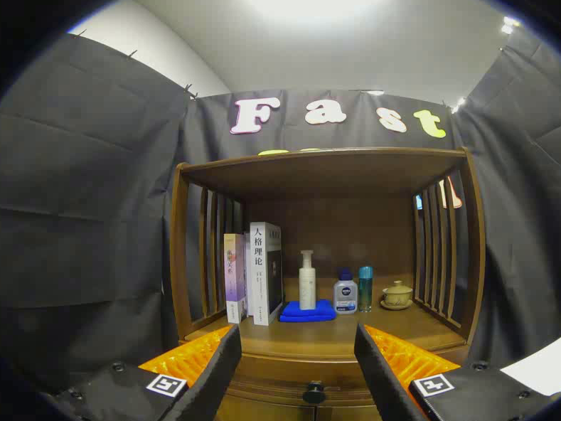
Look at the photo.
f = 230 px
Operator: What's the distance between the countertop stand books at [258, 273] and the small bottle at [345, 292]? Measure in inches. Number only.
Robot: 9.0
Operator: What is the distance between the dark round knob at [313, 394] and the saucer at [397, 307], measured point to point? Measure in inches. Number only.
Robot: 13.9
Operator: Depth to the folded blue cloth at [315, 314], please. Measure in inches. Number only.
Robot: 19.3
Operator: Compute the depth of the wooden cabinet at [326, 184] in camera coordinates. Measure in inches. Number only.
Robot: 21.7
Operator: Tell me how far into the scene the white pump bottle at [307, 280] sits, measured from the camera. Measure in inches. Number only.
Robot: 22.2
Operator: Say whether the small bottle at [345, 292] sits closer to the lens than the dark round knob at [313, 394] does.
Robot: nope
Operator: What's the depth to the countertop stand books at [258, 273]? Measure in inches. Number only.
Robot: 19.3
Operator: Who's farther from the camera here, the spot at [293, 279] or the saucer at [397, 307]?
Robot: spot at [293, 279]
